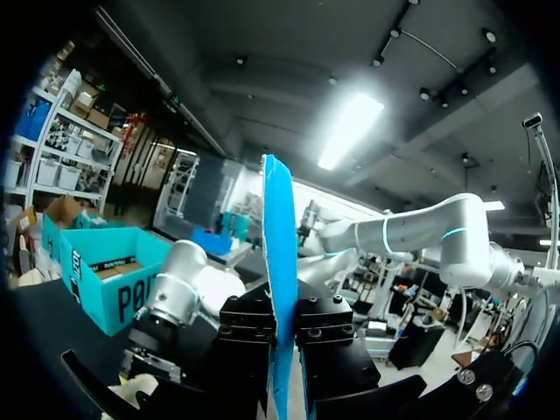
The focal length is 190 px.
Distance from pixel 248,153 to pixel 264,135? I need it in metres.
0.95
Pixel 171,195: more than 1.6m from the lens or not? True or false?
true
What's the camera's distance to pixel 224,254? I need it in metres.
1.38
